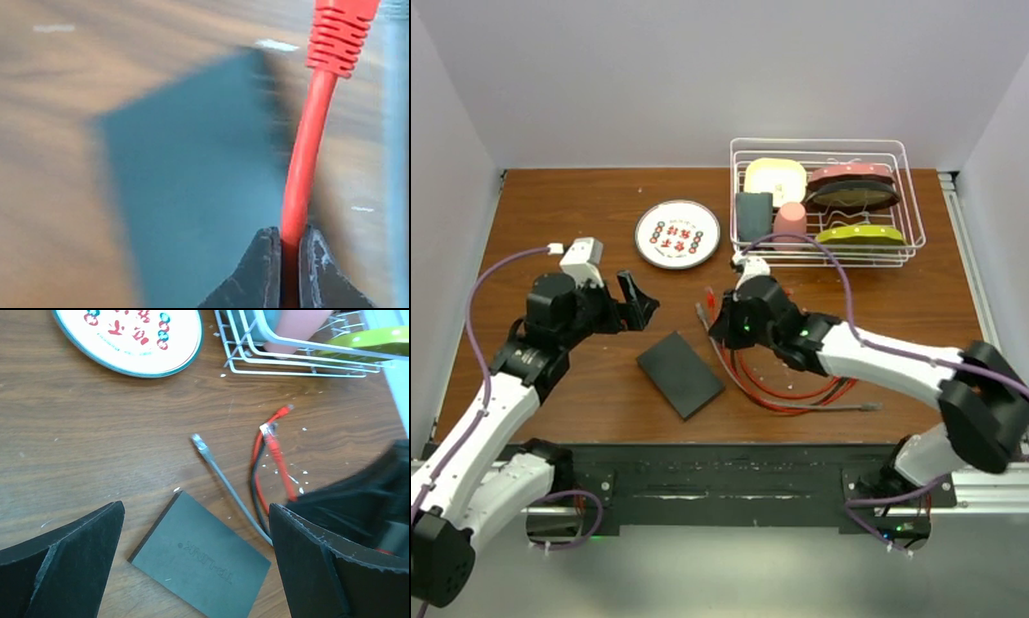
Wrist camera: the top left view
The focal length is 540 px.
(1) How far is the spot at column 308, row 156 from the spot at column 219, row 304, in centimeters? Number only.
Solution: 4.8
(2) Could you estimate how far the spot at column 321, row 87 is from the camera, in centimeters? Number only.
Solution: 12.4
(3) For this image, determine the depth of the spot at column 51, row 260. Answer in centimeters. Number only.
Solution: 35.7
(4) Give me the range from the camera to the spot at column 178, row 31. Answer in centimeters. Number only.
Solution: 29.7
